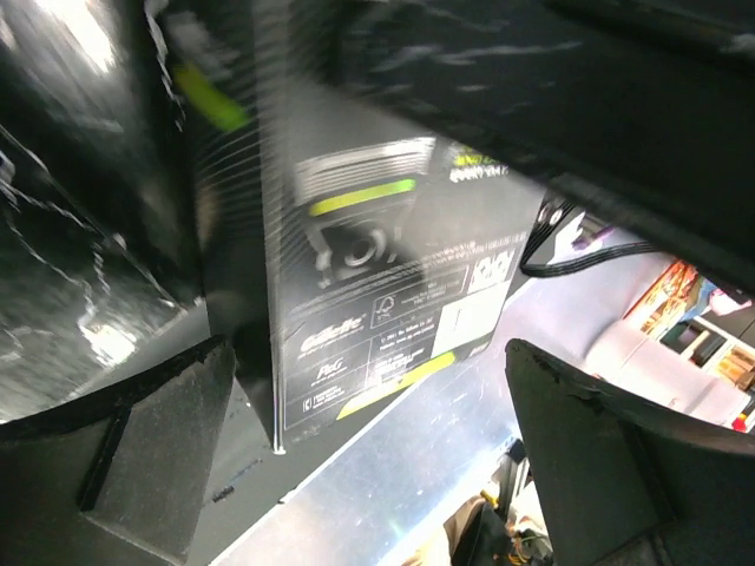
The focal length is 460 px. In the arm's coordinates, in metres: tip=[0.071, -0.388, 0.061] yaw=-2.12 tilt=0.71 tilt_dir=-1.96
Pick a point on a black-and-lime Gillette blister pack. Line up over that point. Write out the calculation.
Black-and-lime Gillette blister pack: pixel (396, 229)
Where the gripper would land: (373, 346)
Error right in the image ≈ 0.003 m
Error up in the image ≈ 0.049 m
Image right, in the arm's axes = (cos(yaw), sin(yaw)) = (cos(-2.12), sin(-2.12)) = (-0.522, -0.853)
Image up, in the arm's axes = (-sin(yaw), cos(yaw)) = (0.853, -0.522)
Move = error right × image right + error up × image up = 0.003 × (-0.522, -0.853) + 0.049 × (0.853, -0.522) = (0.040, -0.028) m
Goal = tip + move = (0.071, -0.388) + (0.040, -0.028) = (0.111, -0.416) m
Distance to move = √(0.040² + (-0.028)²) = 0.049 m
Lined up before moving (within 0.02 m)? 0.049 ≥ 0.02, so no
